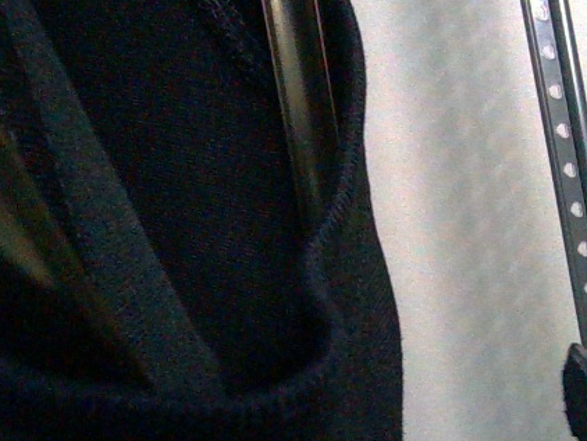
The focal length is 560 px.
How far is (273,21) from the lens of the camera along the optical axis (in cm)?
10.8

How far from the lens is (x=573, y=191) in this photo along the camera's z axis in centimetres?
75.4

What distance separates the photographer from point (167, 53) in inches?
4.62

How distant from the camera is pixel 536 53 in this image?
76.7 cm

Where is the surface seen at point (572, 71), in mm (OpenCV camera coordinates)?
(377, -202, 725)

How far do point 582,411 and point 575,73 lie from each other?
0.752m

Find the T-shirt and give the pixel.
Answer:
(99, 426)

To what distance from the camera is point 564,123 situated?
757mm

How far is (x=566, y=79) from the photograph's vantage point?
734 millimetres

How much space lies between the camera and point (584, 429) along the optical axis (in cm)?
8.9

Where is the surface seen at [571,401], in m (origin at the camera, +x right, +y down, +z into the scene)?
(0.050, 0.032, 0.095)

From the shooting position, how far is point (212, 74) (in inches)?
4.64
